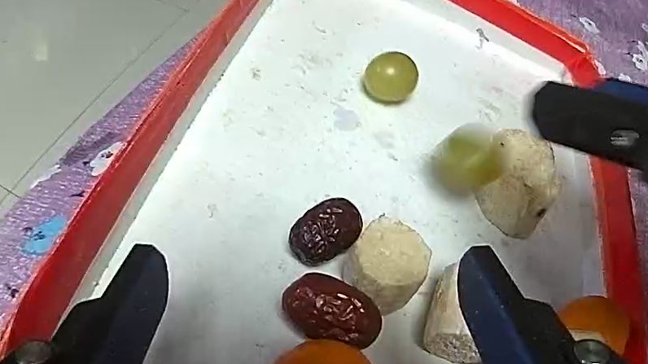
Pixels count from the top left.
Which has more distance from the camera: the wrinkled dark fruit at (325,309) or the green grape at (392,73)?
green grape
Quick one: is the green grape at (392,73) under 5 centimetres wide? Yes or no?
yes
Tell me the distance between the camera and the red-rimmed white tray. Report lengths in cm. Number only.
21
